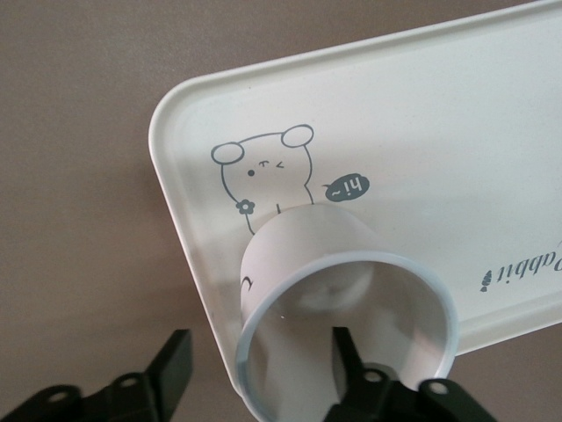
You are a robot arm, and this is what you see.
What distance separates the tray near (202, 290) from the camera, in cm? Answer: I'd estimate 20.7 centimeters.
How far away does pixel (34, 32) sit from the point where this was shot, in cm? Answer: That's 16.5 centimeters.
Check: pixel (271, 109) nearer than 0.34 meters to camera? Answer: yes
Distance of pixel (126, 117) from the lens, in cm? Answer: I'd say 18.2 centimeters.
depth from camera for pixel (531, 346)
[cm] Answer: 27.2 centimeters, roughly.
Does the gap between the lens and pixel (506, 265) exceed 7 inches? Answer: yes
